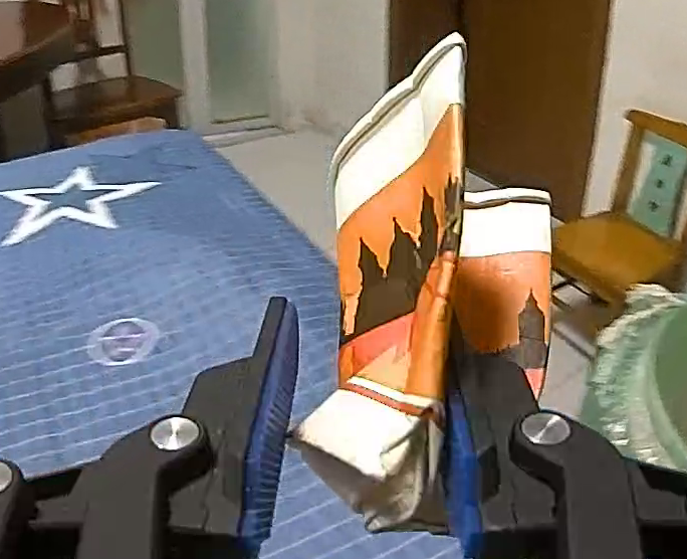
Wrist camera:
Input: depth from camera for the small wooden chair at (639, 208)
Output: That's 4.5 feet.
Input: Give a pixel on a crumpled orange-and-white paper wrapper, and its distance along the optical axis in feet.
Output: (418, 299), 0.3 feet
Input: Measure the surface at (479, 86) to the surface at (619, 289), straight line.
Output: The distance is about 4.0 feet.
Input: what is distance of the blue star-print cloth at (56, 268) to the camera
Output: I'd say 1.4 feet.
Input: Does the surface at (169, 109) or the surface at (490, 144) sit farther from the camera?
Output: The surface at (490, 144) lies farther out.
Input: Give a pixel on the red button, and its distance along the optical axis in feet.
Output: There isn't a red button in this view.
